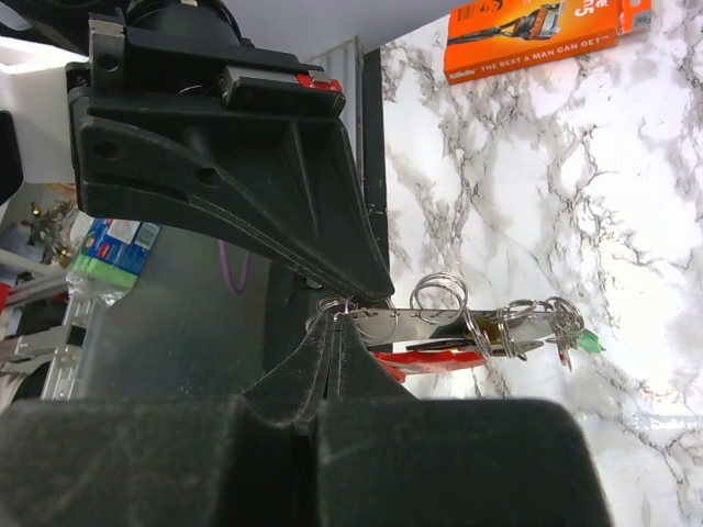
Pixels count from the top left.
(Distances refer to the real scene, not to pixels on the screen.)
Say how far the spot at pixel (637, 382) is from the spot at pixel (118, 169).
36.0cm.
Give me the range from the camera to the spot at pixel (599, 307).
35.0cm.
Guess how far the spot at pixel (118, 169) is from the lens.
14.7cm.
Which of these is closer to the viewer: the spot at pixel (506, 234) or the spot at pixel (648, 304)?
The spot at pixel (648, 304).
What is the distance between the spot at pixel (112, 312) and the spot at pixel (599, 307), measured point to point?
68.1cm.
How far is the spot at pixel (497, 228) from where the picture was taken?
42.0cm.
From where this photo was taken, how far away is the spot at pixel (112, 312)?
68.8cm.
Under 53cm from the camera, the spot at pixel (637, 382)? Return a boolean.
True
